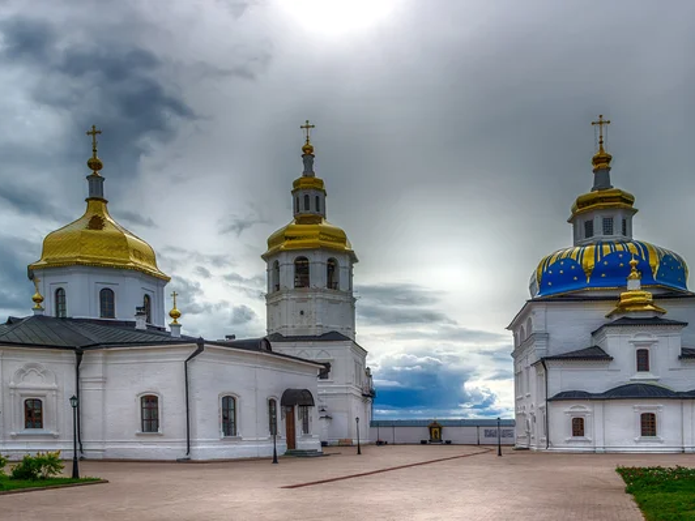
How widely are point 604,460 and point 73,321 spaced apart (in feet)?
80.1

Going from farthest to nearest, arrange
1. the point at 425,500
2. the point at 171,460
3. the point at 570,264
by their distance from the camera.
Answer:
the point at 570,264 > the point at 171,460 > the point at 425,500

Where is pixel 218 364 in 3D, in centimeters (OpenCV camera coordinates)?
(-514, 417, 2895)

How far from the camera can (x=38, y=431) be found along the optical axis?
92.4 feet

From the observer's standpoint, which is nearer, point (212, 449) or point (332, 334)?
point (212, 449)

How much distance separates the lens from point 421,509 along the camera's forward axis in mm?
13096

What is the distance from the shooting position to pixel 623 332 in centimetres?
3724

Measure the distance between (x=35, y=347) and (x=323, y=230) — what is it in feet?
78.1

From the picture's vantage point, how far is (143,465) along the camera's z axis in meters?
25.5

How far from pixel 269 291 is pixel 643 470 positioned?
107ft

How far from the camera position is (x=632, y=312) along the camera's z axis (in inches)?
1486

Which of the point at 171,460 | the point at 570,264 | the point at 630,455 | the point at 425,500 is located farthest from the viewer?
the point at 570,264

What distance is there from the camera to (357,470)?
74.7ft

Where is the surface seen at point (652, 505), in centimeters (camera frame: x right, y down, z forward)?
(544, 438, 1303)

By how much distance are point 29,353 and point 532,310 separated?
26.4 metres

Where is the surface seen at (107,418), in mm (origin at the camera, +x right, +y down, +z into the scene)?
(-9546, 6295, 28834)

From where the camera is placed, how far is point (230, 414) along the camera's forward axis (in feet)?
96.6

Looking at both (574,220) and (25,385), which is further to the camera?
(574,220)

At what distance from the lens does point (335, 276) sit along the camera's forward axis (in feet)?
161

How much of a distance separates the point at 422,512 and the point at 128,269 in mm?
27427

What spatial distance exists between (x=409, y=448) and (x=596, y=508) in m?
31.8

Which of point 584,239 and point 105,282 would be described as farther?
point 584,239

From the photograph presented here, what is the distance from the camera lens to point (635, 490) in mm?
15728
